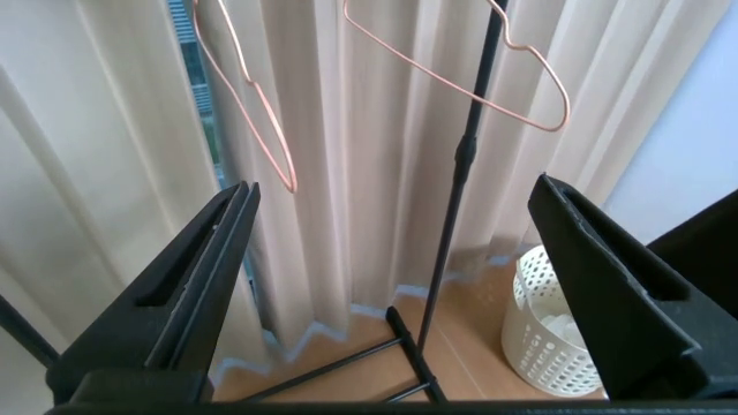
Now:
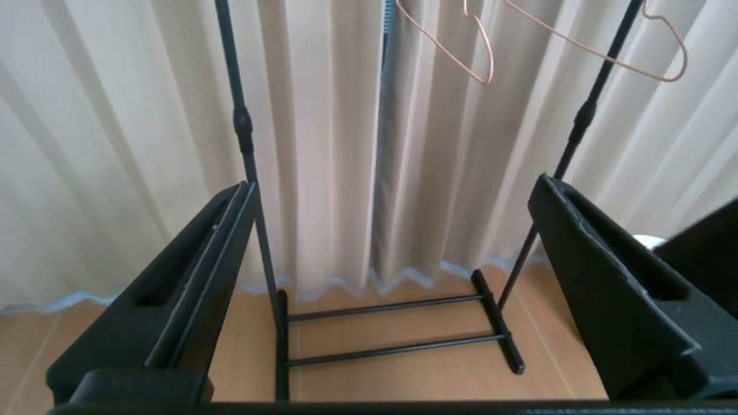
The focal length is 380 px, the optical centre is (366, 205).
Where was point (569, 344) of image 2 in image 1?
[497, 373]
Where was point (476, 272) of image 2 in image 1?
[390, 310]
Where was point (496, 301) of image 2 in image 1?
[415, 341]
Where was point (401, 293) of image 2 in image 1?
[315, 355]
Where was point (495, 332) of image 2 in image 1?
[419, 381]
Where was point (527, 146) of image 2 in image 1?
[417, 175]
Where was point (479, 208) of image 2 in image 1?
[378, 249]
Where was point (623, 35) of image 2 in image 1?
[488, 69]
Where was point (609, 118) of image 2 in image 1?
[495, 134]
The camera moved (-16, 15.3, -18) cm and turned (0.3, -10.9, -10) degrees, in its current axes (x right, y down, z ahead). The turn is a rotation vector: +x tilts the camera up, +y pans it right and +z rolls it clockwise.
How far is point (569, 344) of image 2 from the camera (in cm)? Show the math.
Match in image 1: (497, 373)
Lens distortion: small
Without the rotation = (497, 373) rotated by (-0.3, 10.9, 10) degrees = (549, 418)
Disparity in y = 418 - 344 = 74 px
Pixels from centre = 418 - 205 = 213 px
Depth = (focal length * move down - pixels from centre * move ahead) / disparity = (380 * 15.3 - 213 * (-18)) / 74 = (5814 - (-3834)) / 74 = 9648 / 74 = 130.4 cm
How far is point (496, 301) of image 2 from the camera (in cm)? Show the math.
Match in image 1: (415, 341)
Lens distortion: small
Without the rotation = (415, 341) rotated by (-0.3, 10.9, 10) degrees = (465, 362)
Disparity in y = 362 - 301 = 61 px
Pixels from centre = 362 - 205 = 157 px
Depth = (focal length * move down - pixels from centre * move ahead) / disparity = (380 * 15.3 - 157 * (-18)) / 61 = (5814 - (-2826)) / 61 = 8640 / 61 = 141.6 cm
